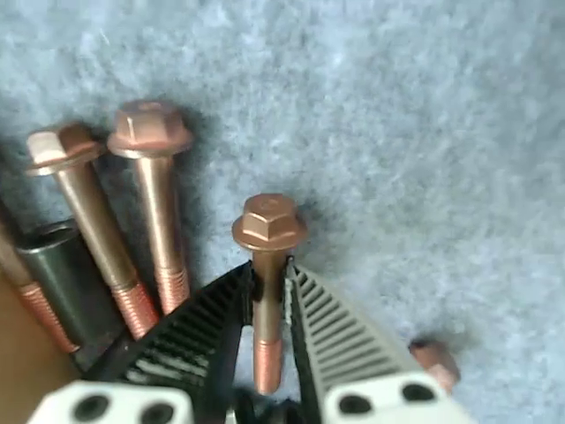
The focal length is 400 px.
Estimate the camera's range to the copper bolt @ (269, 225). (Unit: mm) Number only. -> 102
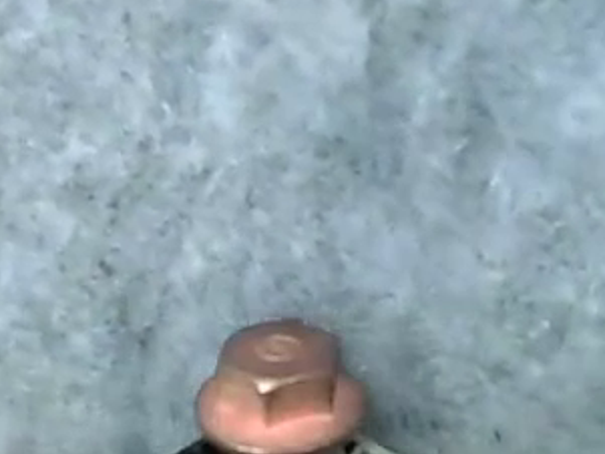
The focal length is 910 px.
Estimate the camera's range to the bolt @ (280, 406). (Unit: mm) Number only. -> 102
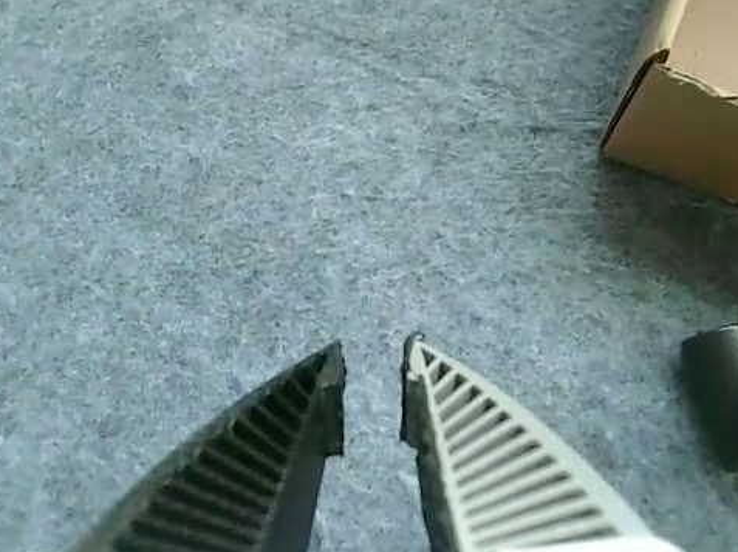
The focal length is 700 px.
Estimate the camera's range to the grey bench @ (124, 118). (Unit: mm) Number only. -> 225
